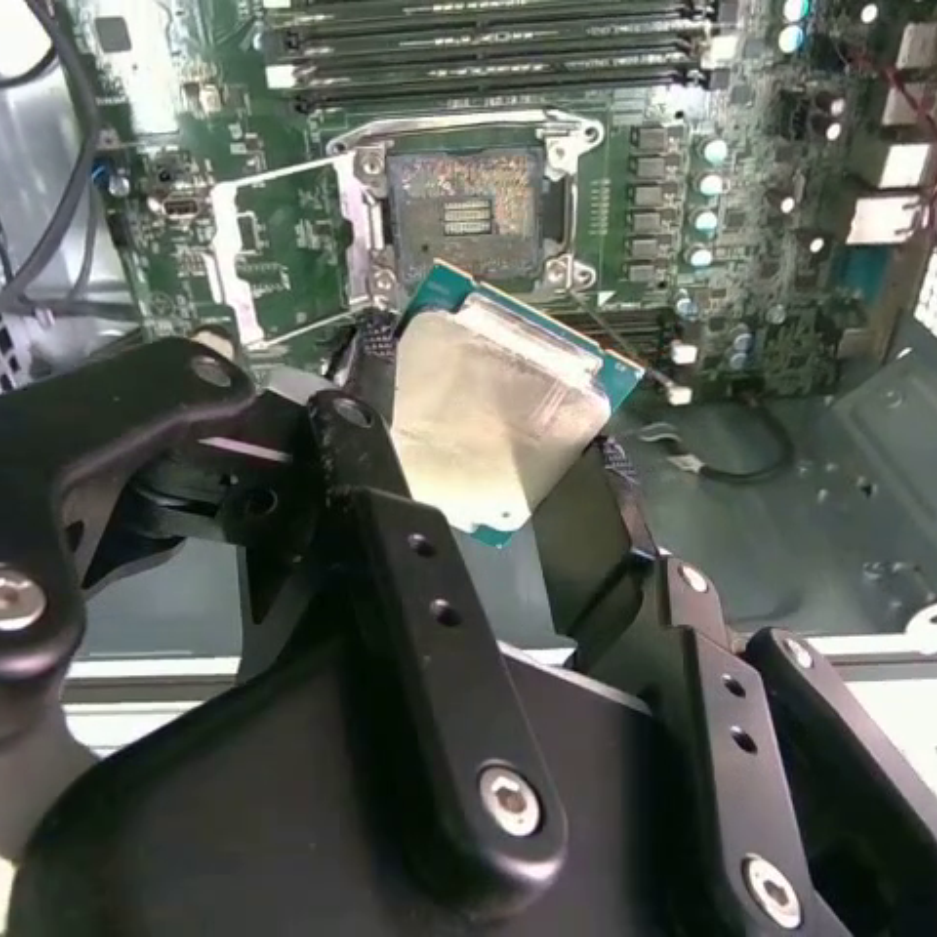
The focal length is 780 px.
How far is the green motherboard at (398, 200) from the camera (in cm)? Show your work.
True span: about 30.0 cm
Opposite edges: (104, 200), (914, 200)
Apparent span = 914 - 104 = 810 px
Distance from the camera = focal length * true span / apparent span = 780 * 30.0 / 810 = 28.9 cm
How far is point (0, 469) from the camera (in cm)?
7.1
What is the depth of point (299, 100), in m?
0.27
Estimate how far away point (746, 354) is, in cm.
33.6
